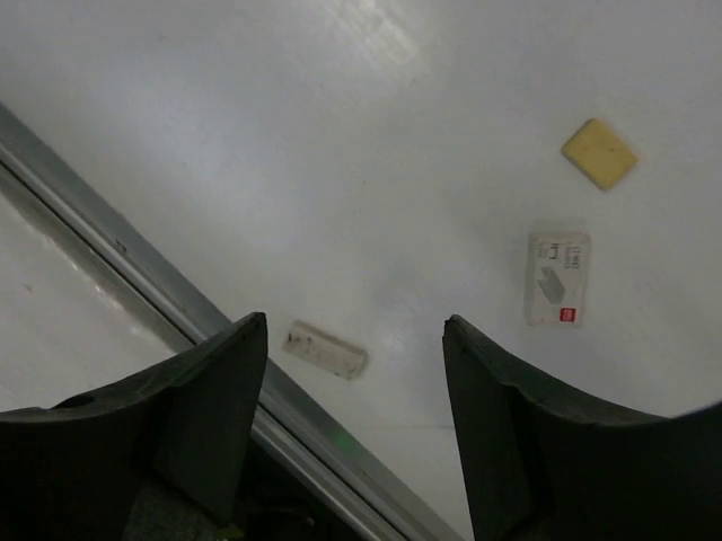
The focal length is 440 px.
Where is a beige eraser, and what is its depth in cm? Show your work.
Pixel: (600, 154)
Edges: (577, 132), (623, 176)
Apparent size = sqrt((623 - 577)**2 + (176 - 132)**2) = 64 px
Physical size ~ 3.4 cm
Distance = focal length * physical size / apparent size = 440 * 3.4 / 64 = 23.4 cm
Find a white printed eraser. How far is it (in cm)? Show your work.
Pixel: (557, 267)
Edges: (553, 326), (560, 232)
Apparent size = sqrt((560 - 553)**2 + (326 - 232)**2) = 94 px
Physical size ~ 5.5 cm
Distance = focal length * physical size / apparent size = 440 * 5.5 / 94 = 25.7 cm
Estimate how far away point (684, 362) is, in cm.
26.9
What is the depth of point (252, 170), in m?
0.273
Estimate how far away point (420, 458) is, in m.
0.321
